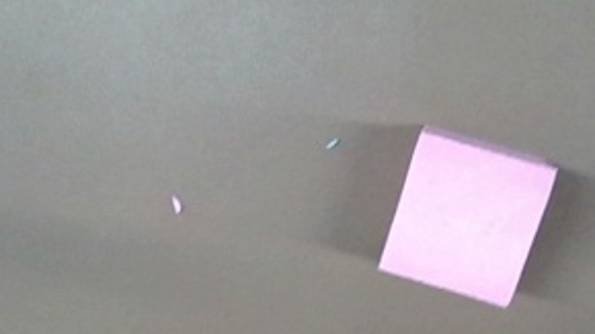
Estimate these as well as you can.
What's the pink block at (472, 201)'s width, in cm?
5.9 centimeters
